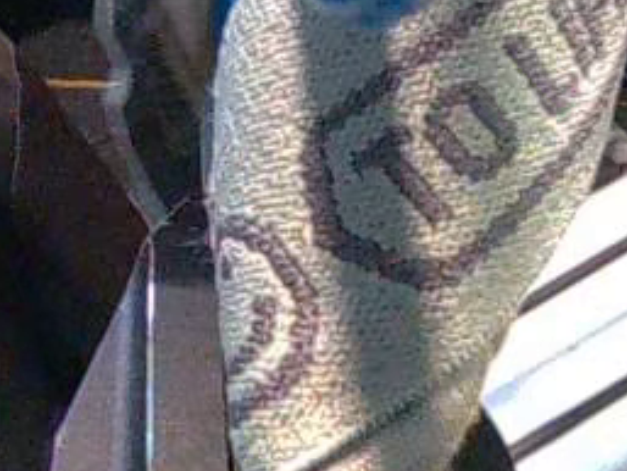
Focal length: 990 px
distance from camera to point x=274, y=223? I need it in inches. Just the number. 2.5
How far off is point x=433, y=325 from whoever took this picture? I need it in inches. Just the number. 2.5
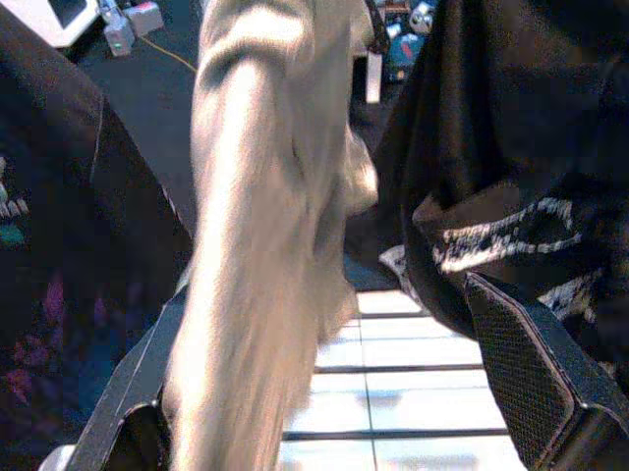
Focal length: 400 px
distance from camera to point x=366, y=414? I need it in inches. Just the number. 32.0
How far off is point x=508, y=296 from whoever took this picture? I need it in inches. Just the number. 3.6
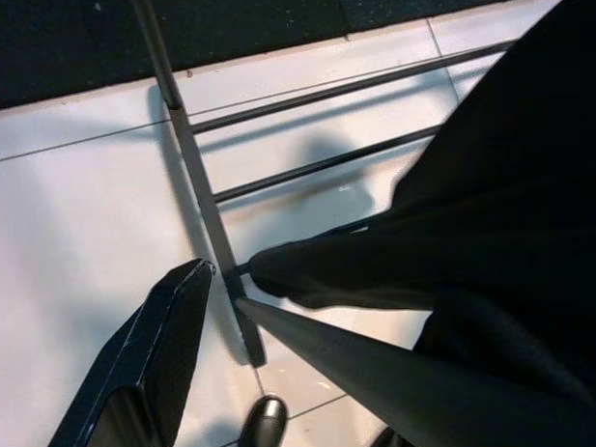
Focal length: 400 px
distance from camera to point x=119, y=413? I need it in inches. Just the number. 2.6
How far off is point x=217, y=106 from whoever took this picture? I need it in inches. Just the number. 27.6
